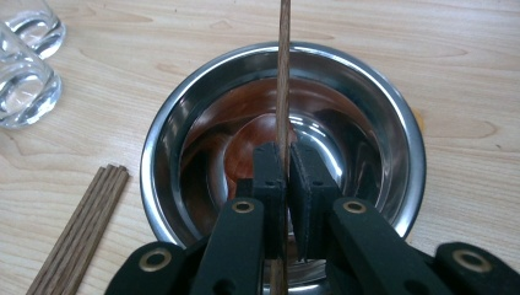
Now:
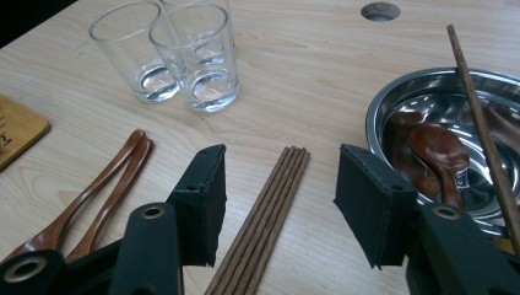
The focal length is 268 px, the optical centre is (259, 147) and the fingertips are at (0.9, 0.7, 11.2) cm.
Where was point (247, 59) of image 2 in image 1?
[78, 45]
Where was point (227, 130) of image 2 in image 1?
[39, 151]
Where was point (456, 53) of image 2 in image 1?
[282, 19]
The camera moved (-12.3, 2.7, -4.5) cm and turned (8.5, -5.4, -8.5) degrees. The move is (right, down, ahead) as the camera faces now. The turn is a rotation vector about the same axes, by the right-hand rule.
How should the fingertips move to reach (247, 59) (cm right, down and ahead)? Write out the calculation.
Same point in image 1: (78, 45)
Lens distortion: small
With the camera's turn undone = (78, 45) rotated by (-8.5, 5.4, 8.5) degrees = (132, 71)
Disparity in x = 132 - 247 = -115 px
Pixels from centre = 132 - 259 = -127 px
Depth = (focal length * move right - pixels from centre * move ahead) / disparity = (268 * (-12.3) - (-127) * (-4.5)) / (-115) = (-3296.4 - 571.5) / (-115) = -3867.9 / (-115) = 33.6 cm
Right of the camera = (x - centre x) * depth / focal length = (247 - 259) * 33.6 / 268 = -1.5 cm
Down from the camera = (y - centre y) * depth / focal length = (59 - 147) * 33.6 / 268 = -11.0 cm
Offset = (right, down, depth) - fingertips = (-1.5, -11.0, 33.6) - (0.9, 0.7, 11.2) = (-2.4, -11.7, 22.4) cm
Would closing now pinch that exact spot? no
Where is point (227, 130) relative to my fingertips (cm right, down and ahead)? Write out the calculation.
Same point in image 1: (39, 151)
Lens distortion: small
With the camera's turn undone = (39, 151) rotated by (-8.5, 5.4, 8.5) degrees = (76, 160)
Disparity in x = 76 - 227 = -151 px
Pixels from centre = 76 - 259 = -183 px
Depth = (focal length * move right - pixels from centre * move ahead) / disparity = (268 * (-12.3) - (-183) * (-4.5)) / (-151) = (-3296.4 - 823.5) / (-151) = -4119.9 / (-151) = 27.3 cm
Right of the camera = (x - centre x) * depth / focal length = (227 - 259) * 27.3 / 268 = -3.3 cm
Down from the camera = (y - centre y) * depth / focal length = (130 - 147) * 27.3 / 268 = -1.7 cm
Offset = (right, down, depth) - fingertips = (-3.3, -1.7, 27.3) - (0.9, 0.7, 11.2) = (-4.2, -2.4, 16.1) cm
Would closing now pinch that exact spot? no
